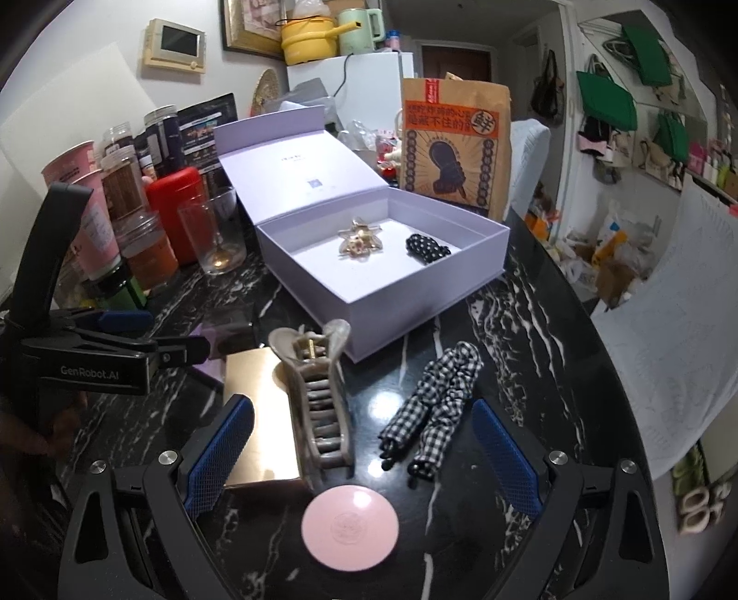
(1) how far away is the point at column 361, row 334 from the camera in this shot
Give it in cm.
Solution: 21.4
(2) Which one is closer to the lens, the point at column 240, row 279 or the point at column 243, row 383, in this image?
Solution: point at column 243, row 383
(3) How far into the scene is the point at column 123, row 313, counting from the camera (cm)?
Solution: 17.9
(4) Tell me how far into the scene the point at column 400, row 489 sits, measured from the camera. Give it in cm.
Solution: 14.7
(5) From where this photo was taken, how far away is the point at column 265, row 267 (cm)?
Solution: 36.3
